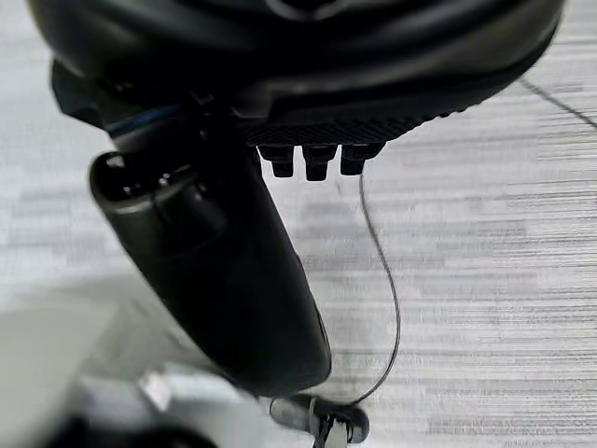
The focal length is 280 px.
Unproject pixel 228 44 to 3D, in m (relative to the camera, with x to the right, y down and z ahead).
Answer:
(-0.011, -0.031, 0.047)

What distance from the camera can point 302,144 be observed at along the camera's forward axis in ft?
0.258

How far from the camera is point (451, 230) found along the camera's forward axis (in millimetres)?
636

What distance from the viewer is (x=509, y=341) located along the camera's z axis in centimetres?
58.4

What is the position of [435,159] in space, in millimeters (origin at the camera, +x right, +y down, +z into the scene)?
(329, -175, 671)

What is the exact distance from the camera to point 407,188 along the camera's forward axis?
667 millimetres

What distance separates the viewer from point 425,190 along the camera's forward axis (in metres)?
0.659

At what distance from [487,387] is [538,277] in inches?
10.05

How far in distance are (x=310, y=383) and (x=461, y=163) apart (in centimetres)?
70.9

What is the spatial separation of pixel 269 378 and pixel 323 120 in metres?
0.079

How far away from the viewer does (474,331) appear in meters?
0.595

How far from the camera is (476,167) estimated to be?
2.150ft

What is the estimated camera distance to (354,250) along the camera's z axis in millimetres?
656

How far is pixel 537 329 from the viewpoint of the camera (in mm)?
582

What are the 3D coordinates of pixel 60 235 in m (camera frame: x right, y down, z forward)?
(-0.648, 0.009, 0.774)

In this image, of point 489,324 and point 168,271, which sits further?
point 489,324

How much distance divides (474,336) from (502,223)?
0.255m

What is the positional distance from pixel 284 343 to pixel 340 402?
610 mm

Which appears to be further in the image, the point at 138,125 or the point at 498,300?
the point at 498,300

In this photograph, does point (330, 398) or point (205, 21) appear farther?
point (330, 398)

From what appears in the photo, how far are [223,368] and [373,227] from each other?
2.000 ft
